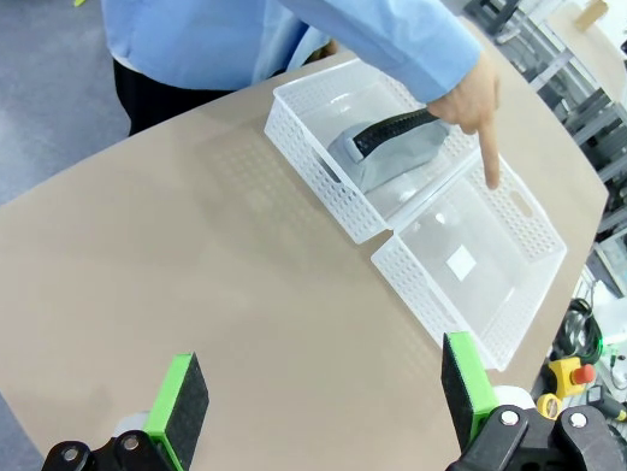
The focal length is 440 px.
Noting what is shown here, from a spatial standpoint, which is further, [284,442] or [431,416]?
[431,416]

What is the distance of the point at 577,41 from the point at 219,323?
2.345m

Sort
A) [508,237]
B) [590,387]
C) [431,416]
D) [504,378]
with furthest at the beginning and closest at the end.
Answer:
[590,387], [508,237], [504,378], [431,416]

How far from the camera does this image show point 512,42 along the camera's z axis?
3237 millimetres

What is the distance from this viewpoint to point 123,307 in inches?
15.60

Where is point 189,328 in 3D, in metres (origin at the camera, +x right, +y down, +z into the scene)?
(-0.123, 0.093, 0.417)

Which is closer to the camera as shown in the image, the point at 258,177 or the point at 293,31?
the point at 258,177

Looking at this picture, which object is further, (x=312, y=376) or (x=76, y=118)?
(x=76, y=118)

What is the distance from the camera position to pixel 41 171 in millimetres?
1273

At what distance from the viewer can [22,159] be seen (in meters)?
1.254

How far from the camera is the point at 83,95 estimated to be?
145.3cm

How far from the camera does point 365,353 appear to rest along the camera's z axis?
488 millimetres

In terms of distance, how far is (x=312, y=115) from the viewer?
23.65 inches

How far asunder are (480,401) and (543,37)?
4084mm

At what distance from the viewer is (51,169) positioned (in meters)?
1.291

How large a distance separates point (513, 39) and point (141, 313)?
3884 mm

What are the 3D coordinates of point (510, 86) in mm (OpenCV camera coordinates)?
(476, -354, 934)

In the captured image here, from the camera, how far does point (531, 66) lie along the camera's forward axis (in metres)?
3.125

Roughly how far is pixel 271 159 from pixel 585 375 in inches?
27.92

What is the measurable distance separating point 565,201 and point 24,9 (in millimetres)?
2185

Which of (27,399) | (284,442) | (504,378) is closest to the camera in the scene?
(27,399)

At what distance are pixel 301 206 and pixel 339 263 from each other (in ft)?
0.274

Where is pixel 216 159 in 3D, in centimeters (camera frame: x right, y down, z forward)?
(-11.6, -9.1, 51.0)
